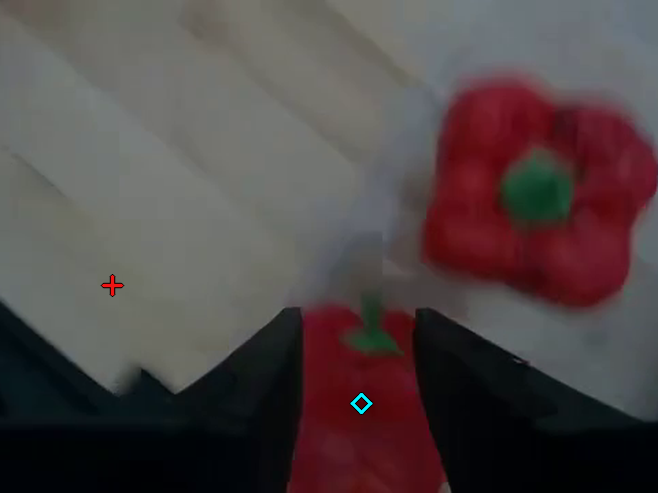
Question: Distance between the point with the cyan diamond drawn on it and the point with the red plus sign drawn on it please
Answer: 12.4cm.

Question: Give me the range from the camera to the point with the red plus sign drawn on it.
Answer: 19.7cm.

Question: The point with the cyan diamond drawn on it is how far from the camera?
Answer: 14.3cm.

